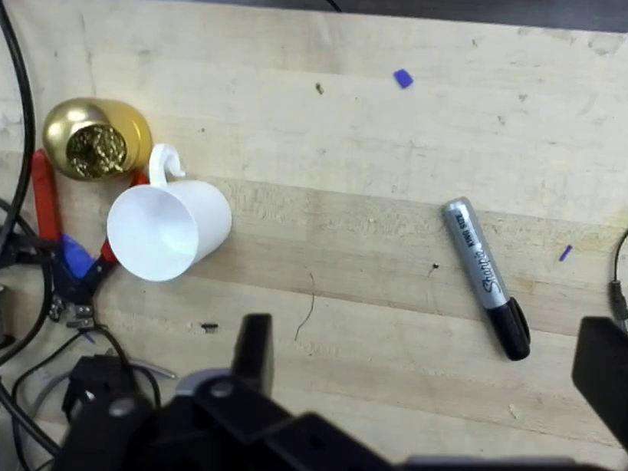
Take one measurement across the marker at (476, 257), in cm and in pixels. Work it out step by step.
Actual size: about 13.9 cm
Opposite edges: (449, 201), (524, 357)
Size in pixels = sqrt((524 - 449)^2 + (357 - 201)^2) = 173 px
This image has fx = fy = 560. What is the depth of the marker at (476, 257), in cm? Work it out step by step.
Depth = focal length * actual size / size in pixels = 560 * 13.9 / 173 = 45.0 cm
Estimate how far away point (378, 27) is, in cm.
42.7
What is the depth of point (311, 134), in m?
0.456
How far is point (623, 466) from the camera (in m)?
0.480
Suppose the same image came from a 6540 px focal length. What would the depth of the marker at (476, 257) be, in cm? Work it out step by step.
Depth = focal length * actual size / size in pixels = 6540 * 13.9 / 173 = 525.5 cm
